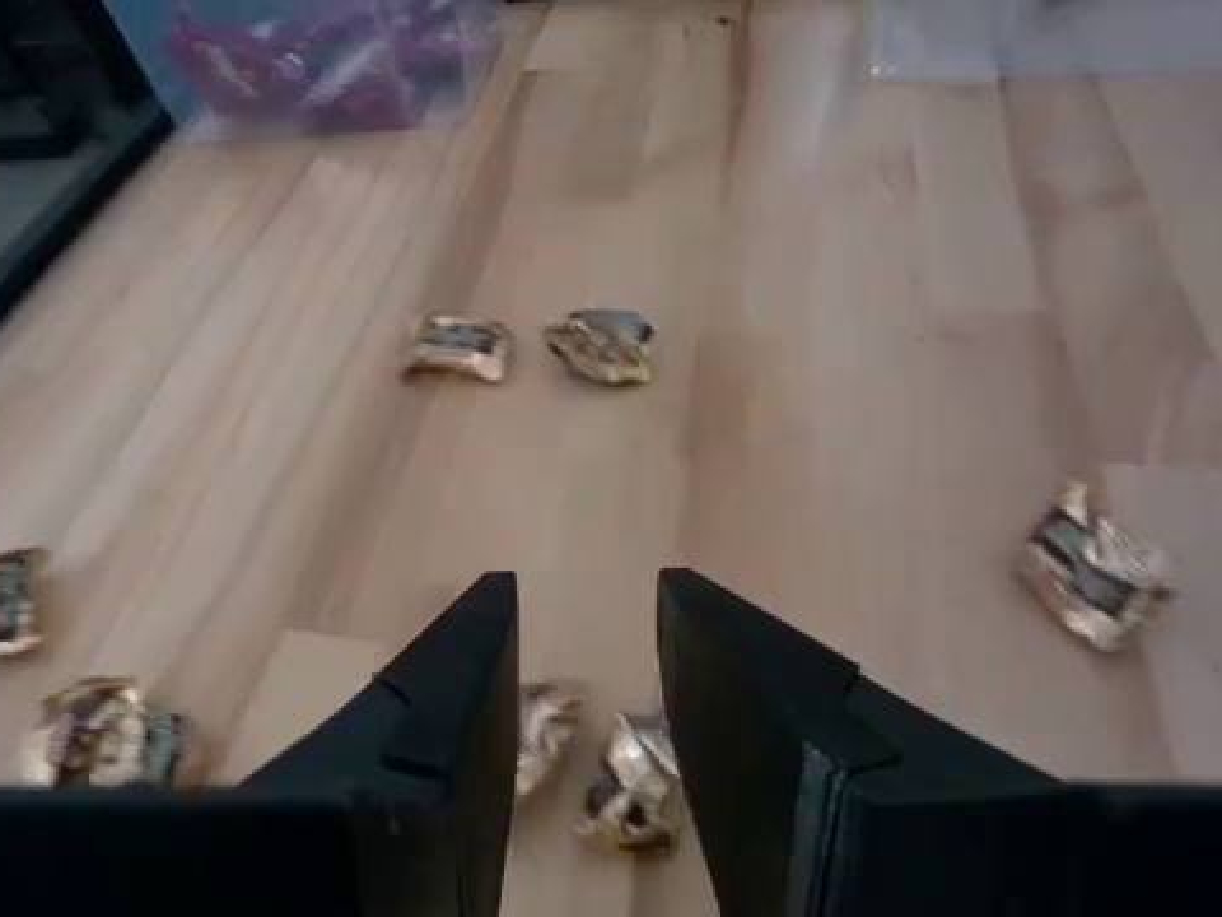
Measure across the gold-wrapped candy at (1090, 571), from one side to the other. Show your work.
Real size ≈ 3.4 cm
Opposite edges: (1054, 615), (1123, 533)
Size in pixels = √((1123 − 1054)² + (615 − 533)²) = 107 px
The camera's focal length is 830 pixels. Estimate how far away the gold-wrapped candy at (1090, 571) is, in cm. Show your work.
Distance from the camera = focal length × real size ÷ size in pixels = 830 × 3.4 ÷ 107 = 26.4 cm
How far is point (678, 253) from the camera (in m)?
0.396
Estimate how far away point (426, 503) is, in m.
0.325
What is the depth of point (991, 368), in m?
0.318
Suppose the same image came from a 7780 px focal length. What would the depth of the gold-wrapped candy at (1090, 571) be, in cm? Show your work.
Distance from the camera = focal length × real size ÷ size in pixels = 7780 × 3.4 ÷ 107 = 247.2 cm
